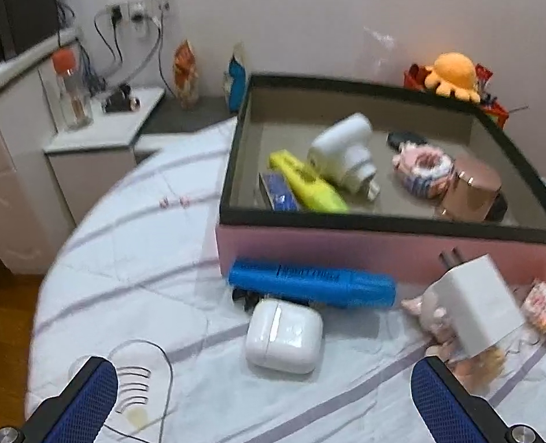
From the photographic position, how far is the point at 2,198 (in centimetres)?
84.0

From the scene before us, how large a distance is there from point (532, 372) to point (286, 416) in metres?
0.179

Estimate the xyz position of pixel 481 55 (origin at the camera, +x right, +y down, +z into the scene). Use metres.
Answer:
(0.751, -0.619, 1.032)

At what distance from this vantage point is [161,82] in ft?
3.856

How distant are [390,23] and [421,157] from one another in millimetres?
950

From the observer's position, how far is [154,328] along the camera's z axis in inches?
8.13

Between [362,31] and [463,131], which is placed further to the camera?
[362,31]

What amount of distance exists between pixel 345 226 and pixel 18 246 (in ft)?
3.904

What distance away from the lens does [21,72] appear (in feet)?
2.487

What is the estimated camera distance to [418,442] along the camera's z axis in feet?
0.521

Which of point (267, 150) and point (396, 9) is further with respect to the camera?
point (396, 9)

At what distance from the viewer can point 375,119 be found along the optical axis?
0.399m

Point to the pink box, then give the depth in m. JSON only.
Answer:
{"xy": [386, 251], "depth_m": 0.223}

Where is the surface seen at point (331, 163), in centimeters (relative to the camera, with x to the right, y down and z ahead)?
(4.8, -4.8, 28.9)

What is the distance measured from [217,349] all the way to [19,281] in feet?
4.161

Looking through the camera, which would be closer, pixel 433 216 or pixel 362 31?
pixel 433 216

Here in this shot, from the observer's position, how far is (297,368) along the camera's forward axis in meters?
0.186

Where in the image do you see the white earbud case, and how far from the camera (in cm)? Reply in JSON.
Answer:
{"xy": [283, 342], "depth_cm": 18.8}

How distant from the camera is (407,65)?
109.9 centimetres
